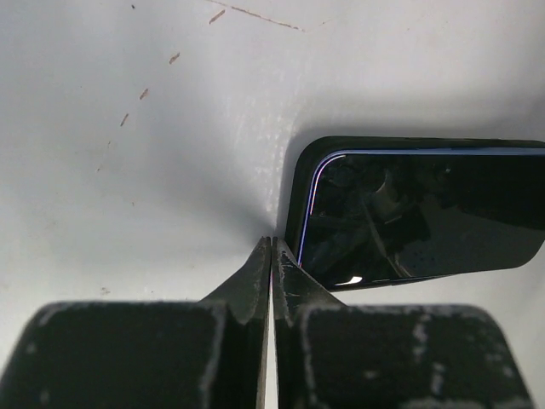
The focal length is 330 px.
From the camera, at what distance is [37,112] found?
10.4 cm

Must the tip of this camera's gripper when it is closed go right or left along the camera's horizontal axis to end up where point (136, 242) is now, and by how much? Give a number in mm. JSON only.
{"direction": "left", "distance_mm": 54}

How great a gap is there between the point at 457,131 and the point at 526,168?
0.125 feet

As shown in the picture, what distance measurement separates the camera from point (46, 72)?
0.10m

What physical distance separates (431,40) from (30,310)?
0.20m

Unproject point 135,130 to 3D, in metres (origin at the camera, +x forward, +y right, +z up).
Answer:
(0.115, -0.049, 0.026)

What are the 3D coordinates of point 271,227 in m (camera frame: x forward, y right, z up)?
(0.148, -0.002, -0.010)

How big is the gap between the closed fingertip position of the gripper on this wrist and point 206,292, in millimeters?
38

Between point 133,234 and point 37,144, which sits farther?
point 133,234

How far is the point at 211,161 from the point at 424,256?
11.5cm

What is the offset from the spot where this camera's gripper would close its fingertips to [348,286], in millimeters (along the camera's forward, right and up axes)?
(12, 38, -23)

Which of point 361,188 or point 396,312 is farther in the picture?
point 361,188

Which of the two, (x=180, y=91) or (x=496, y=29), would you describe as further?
(x=496, y=29)

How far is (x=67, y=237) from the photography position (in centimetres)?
12.3

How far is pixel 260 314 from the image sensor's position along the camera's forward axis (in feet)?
0.23

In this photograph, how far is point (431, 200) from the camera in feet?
0.49

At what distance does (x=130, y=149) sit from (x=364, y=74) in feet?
0.31

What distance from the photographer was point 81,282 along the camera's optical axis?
13.2cm

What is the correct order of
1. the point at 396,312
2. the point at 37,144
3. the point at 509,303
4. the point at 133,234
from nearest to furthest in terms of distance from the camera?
the point at 396,312 < the point at 37,144 < the point at 133,234 < the point at 509,303

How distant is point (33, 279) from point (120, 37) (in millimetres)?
95

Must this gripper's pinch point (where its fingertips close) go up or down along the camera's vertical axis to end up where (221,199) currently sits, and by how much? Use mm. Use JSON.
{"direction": "up", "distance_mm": 20}

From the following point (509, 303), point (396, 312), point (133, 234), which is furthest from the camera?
point (509, 303)

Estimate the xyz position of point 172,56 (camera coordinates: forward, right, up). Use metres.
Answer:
(0.109, -0.034, 0.049)

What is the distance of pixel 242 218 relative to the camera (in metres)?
0.14

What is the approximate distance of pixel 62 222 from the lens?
4.74 inches

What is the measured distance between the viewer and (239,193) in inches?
5.40

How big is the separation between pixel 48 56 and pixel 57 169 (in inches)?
1.41
